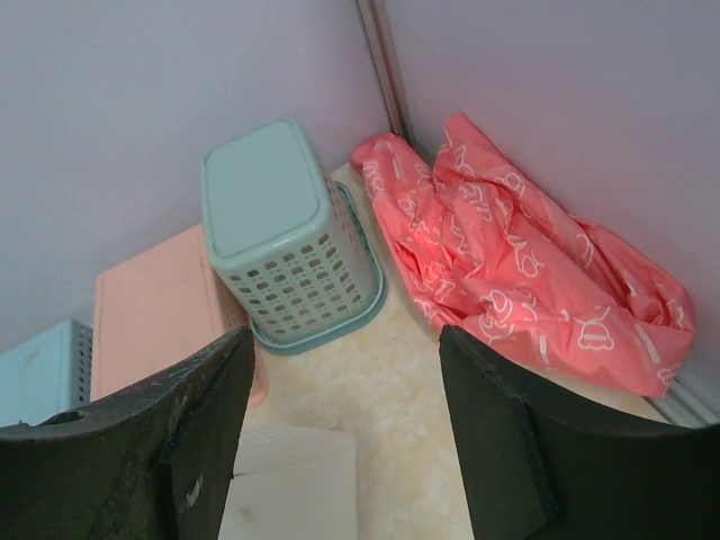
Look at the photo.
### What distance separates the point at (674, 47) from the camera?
About 292 mm.

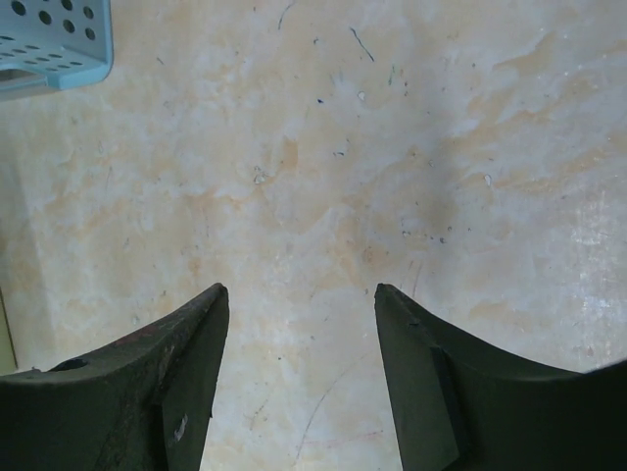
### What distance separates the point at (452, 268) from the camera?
About 212 mm.

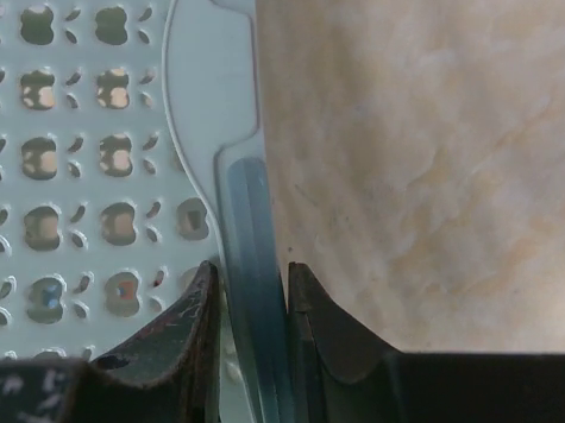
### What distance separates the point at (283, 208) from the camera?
About 314 mm.

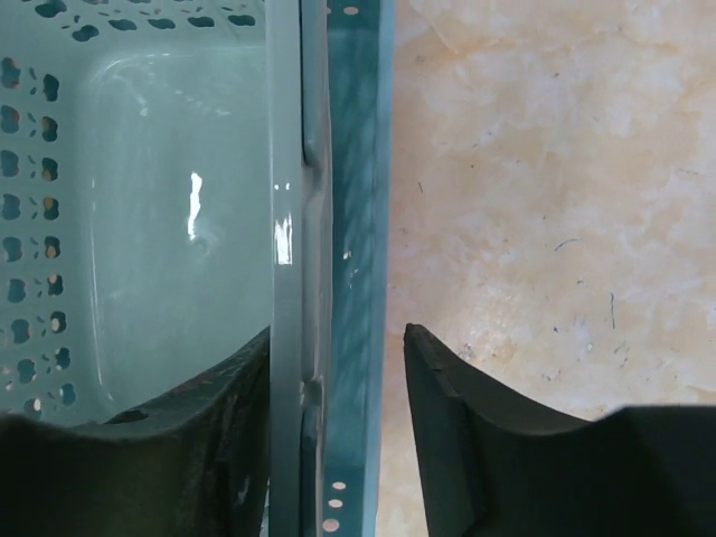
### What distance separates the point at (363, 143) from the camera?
About 254 mm.

